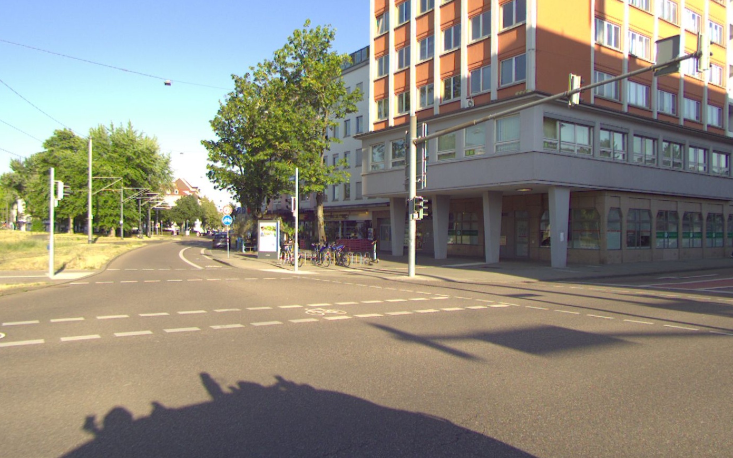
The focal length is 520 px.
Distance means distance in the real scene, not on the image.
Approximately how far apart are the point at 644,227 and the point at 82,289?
1205 inches

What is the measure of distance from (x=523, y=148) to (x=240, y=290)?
17466 mm

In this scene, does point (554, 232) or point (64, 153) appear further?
point (64, 153)

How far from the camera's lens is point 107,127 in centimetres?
6971

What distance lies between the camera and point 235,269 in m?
22.3

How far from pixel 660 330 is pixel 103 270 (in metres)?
18.2

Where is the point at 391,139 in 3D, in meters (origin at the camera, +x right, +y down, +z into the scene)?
(1.56, -5.51, 34.01)

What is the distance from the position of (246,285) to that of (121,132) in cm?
6343

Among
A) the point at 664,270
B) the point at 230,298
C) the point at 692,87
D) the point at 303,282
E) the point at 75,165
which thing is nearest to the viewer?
the point at 230,298

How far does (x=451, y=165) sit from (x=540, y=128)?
5.44 metres

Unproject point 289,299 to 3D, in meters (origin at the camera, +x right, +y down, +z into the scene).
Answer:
(-1.74, 1.52, 11.65)

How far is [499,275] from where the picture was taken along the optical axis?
21.7 m

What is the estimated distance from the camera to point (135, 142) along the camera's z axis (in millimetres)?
71606

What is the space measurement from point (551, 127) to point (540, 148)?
201 cm

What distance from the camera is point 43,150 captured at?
75.2 metres

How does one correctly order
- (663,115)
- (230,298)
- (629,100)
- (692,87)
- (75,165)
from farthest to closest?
(75,165)
(692,87)
(663,115)
(629,100)
(230,298)

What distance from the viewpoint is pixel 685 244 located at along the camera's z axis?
116ft

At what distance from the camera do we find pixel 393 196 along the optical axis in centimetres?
3704

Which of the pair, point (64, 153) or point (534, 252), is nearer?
point (534, 252)

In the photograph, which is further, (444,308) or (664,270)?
(664,270)

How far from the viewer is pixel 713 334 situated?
8.41 metres

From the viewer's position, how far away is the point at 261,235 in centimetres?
3185

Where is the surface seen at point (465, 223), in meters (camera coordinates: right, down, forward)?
(7.13, -0.36, 39.25)
